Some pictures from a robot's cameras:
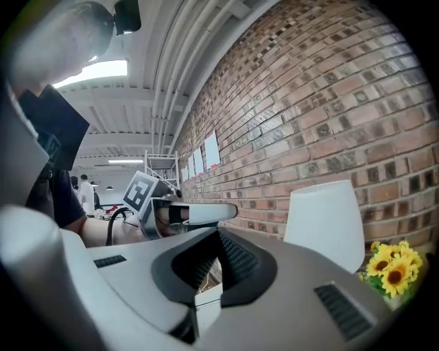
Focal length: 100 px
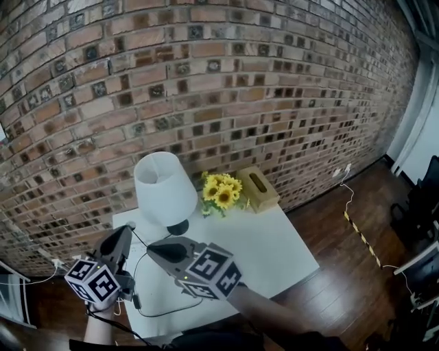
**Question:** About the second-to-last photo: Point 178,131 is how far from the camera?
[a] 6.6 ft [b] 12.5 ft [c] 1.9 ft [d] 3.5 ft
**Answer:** a

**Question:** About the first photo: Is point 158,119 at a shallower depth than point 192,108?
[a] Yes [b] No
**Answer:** b

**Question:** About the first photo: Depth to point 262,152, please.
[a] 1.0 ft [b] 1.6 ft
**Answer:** b

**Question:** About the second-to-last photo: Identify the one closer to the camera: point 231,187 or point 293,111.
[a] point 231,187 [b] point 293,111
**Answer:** b

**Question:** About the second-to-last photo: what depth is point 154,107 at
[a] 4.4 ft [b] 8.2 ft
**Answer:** a

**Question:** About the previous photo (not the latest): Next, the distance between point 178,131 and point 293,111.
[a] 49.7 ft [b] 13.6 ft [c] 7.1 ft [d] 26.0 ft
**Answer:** c

